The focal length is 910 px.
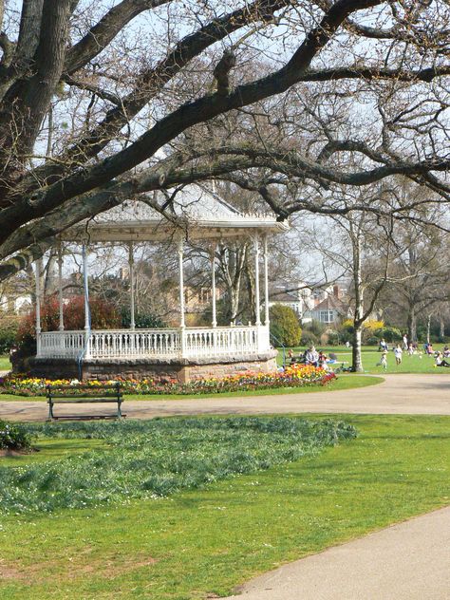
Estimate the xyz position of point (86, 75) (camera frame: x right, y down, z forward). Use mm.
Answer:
(-2182, -3546, 14336)

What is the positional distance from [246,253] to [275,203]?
2469 cm

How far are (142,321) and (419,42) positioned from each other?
24.1 meters

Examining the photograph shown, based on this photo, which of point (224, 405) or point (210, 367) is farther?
point (210, 367)

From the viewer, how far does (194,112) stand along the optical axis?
10.1 metres

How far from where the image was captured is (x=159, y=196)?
29547 mm

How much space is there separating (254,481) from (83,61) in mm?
6430

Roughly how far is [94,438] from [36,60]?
8325 millimetres

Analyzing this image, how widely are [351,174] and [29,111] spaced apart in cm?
466

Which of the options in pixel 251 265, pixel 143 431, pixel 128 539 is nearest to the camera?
pixel 128 539

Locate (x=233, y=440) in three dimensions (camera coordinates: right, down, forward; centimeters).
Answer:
(14, 236, 1527)

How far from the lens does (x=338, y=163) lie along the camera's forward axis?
16844 millimetres

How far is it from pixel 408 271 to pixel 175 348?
36.9 metres

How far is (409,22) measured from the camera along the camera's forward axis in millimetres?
10062

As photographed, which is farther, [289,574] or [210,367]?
[210,367]

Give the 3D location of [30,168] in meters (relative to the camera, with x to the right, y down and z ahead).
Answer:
(-2.78, -1.88, 13.00)

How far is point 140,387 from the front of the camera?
27.6 m

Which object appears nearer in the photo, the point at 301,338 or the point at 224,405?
the point at 224,405

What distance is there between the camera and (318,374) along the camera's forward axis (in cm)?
3020

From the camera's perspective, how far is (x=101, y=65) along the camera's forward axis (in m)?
14.4

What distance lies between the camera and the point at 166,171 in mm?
13141

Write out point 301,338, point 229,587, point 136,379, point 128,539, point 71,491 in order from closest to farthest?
point 229,587, point 128,539, point 71,491, point 136,379, point 301,338

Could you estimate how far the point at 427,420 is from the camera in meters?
18.9
